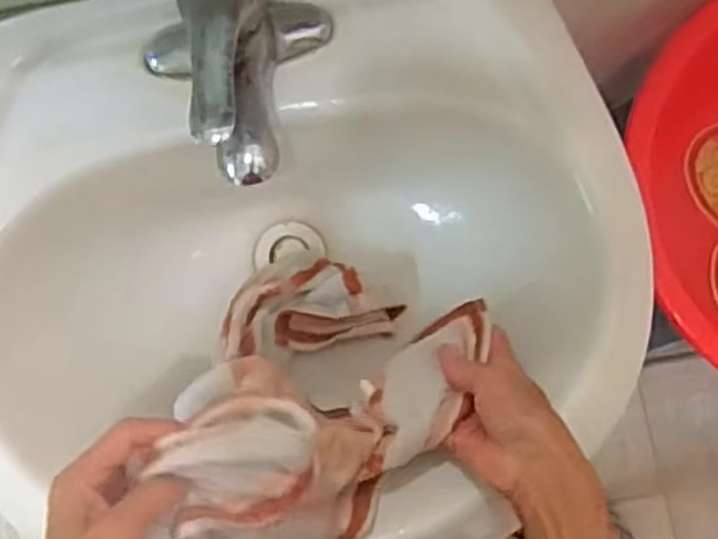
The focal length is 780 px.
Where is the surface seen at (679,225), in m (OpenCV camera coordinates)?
(0.321, -0.045, 0.787)

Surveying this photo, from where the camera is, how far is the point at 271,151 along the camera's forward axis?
463mm

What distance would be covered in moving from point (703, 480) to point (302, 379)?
811 mm

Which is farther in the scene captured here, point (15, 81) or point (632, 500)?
point (632, 500)

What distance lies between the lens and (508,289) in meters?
0.543

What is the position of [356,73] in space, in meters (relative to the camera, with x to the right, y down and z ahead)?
(-0.002, -0.135, 0.534)

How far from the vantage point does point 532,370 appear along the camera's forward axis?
0.535m

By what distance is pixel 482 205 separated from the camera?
54.5 cm

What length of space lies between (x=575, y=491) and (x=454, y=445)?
0.290 feet

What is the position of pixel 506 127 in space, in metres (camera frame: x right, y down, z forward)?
(0.100, -0.096, 0.530)

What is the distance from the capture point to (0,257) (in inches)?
20.60

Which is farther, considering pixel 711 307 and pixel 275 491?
pixel 711 307

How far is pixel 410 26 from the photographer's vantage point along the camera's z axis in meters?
0.520

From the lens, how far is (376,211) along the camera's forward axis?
588 mm

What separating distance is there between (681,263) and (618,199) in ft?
1.005

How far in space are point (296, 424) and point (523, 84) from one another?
0.904 ft

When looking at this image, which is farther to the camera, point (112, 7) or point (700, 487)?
point (700, 487)

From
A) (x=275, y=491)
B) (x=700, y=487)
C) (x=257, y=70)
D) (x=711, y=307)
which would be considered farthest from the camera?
(x=700, y=487)

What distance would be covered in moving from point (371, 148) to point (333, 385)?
0.615 ft

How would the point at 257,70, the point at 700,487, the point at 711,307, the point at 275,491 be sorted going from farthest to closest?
the point at 700,487
the point at 711,307
the point at 257,70
the point at 275,491

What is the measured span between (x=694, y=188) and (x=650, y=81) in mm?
161

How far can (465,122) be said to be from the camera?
53.5cm

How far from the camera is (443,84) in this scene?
1.740ft
